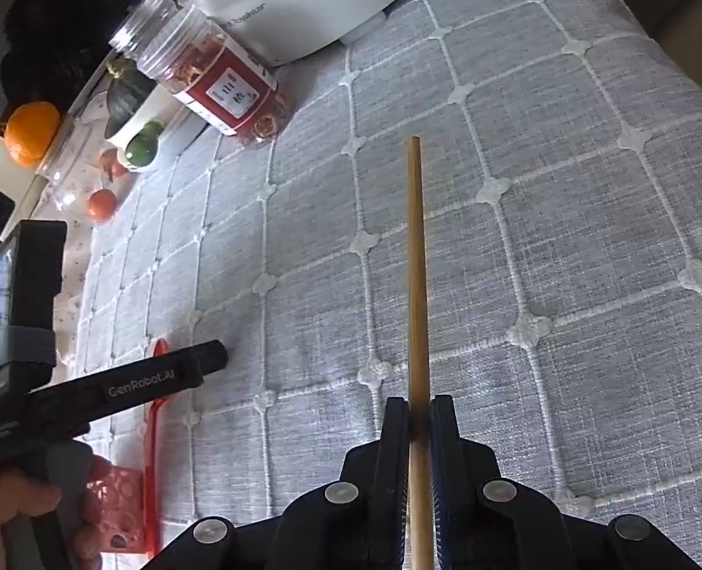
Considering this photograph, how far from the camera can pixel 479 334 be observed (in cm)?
16.6

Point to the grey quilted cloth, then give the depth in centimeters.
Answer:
(626,228), 14.1 centimeters

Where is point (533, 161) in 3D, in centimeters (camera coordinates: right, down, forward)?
(8.2, -5.7, 17.6)

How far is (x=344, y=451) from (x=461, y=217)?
0.119 m

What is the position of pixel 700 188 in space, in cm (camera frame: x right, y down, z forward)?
(13.6, -4.1, 12.5)

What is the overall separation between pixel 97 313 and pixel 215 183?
212 mm

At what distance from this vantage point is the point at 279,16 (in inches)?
10.70

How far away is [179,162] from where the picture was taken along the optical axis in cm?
40.2

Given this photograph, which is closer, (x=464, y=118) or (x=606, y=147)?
(x=606, y=147)

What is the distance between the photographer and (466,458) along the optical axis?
0.083 m

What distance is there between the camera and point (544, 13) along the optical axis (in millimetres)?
203

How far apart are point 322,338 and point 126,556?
264mm

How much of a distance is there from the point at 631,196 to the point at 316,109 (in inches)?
8.77

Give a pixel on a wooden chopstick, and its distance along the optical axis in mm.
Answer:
(416,264), 147 mm

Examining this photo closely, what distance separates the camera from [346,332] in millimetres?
206

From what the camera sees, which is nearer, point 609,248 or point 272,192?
point 609,248

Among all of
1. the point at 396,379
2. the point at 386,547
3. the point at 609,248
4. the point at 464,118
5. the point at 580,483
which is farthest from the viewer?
the point at 464,118

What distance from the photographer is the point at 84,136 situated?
1.410 ft

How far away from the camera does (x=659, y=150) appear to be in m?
0.140
